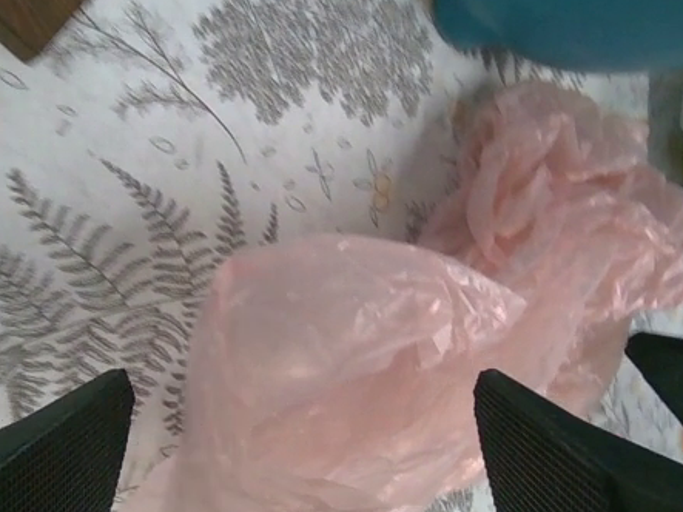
I'm trying to figure out if the surface at (575, 373) or the surface at (571, 481) is closer to the camera. Which? surface at (571, 481)
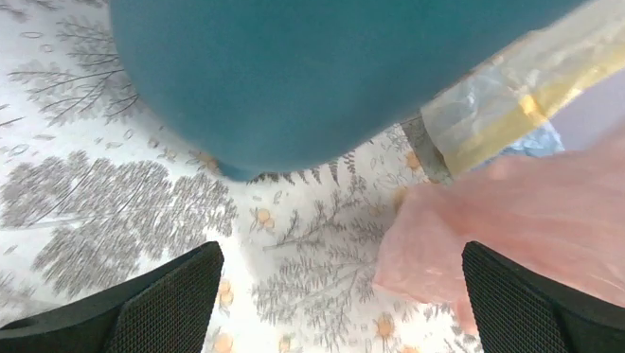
I'm trying to figure out if the surface at (200, 329) or the surface at (63, 79) is closer to the camera. Which? surface at (200, 329)
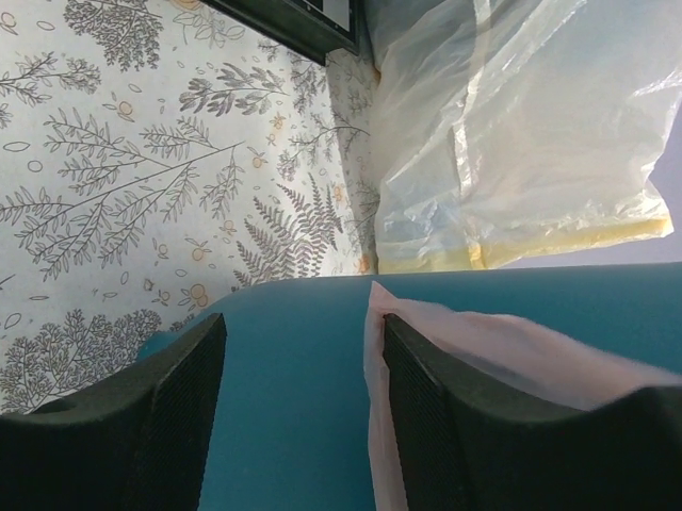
I'm trying to figure out if the surface at (428, 462) or the surface at (676, 139) is closer to the camera. Which? surface at (428, 462)
